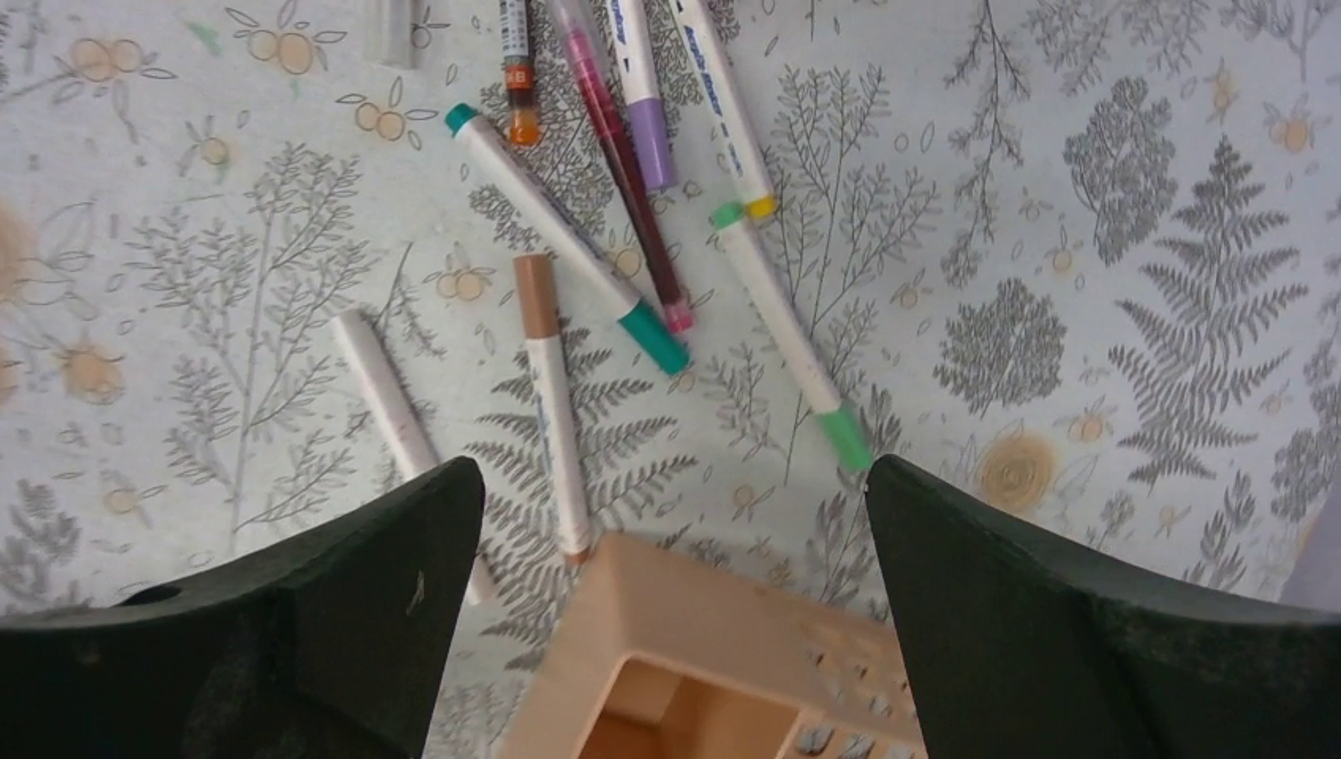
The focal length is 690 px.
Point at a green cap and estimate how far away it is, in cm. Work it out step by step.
Pixel: (644, 324)
Endpoints: (632, 311), (683, 368)
Apparent size = √((683 - 632)² + (368 - 311)²) = 76 px
True size ≈ 2.9 cm
Depth = focal length × true size / apparent size = 690 × 2.9 / 76 = 26.3 cm
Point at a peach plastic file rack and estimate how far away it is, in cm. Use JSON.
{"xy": [706, 668], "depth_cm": 20.6}
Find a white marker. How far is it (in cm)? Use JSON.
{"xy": [378, 386], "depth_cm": 24.8}
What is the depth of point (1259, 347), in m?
0.320
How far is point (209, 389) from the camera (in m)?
0.246
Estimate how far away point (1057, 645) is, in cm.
7.4
